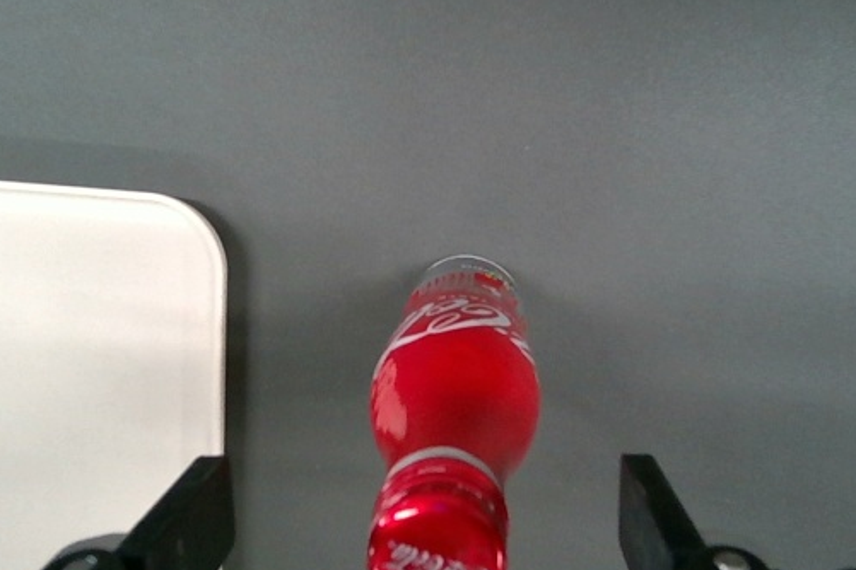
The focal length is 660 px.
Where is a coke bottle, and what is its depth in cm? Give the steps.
Position in the image: (455, 401)
Edges: (377, 437), (531, 441)
Apparent span = sqrt((531 - 377)**2 + (441 - 437)**2) = 154 px
Physical span ~ 4.2 cm
Depth = focal length * physical span / apparent span = 660 * 4.2 / 154 = 18.0 cm
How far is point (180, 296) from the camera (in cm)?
29.2
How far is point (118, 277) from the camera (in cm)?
29.0
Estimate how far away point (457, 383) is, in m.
0.177
